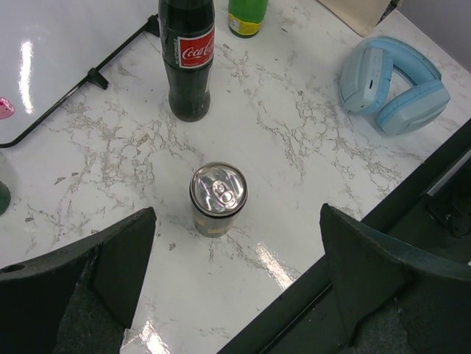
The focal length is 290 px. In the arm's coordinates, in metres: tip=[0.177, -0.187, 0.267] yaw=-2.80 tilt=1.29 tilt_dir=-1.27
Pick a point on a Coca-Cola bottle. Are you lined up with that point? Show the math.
Coca-Cola bottle: at (187, 20)
Where the gripper would land if lowered straight down: (212, 269)
Error right in the image ≈ -0.042 m
Error up in the image ≈ 0.224 m
Image right, in the arm's axes = (cos(yaw), sin(yaw)) = (cos(-2.80), sin(-2.80)) = (-0.942, -0.335)
Image up, in the arm's axes = (-sin(yaw), cos(yaw)) = (0.335, -0.942)
Move = error right × image right + error up × image up = -0.042 × (-0.942, -0.335) + 0.224 × (0.335, -0.942) = (0.115, -0.197) m
Goal = tip + move = (0.177, -0.187) + (0.115, -0.197) = (0.292, -0.384) m
Length of the move = √(0.115² + (-0.197)²) = 0.228 m
Lined up (within 0.02 m)? 0.228 ≥ 0.02, so no
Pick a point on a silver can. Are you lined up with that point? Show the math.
Silver can: at (218, 186)
Where the gripper would land if lowered straight down: (212, 269)
Error right in the image ≈ -0.004 m
Error up in the image ≈ 0.060 m
Image right, in the arm's axes = (cos(yaw), sin(yaw)) = (cos(-2.80), sin(-2.80)) = (-0.942, -0.335)
Image up, in the arm's axes = (-sin(yaw), cos(yaw)) = (0.335, -0.942)
Move = error right × image right + error up × image up = -0.004 × (-0.942, -0.335) + 0.060 × (0.335, -0.942) = (0.024, -0.055) m
Goal = tip + move = (0.177, -0.187) + (0.024, -0.055) = (0.201, -0.242) m
Length of the move = √(0.024² + (-0.055)²) = 0.060 m
Lined up (within 0.02 m)? 0.060 ≥ 0.02, so no
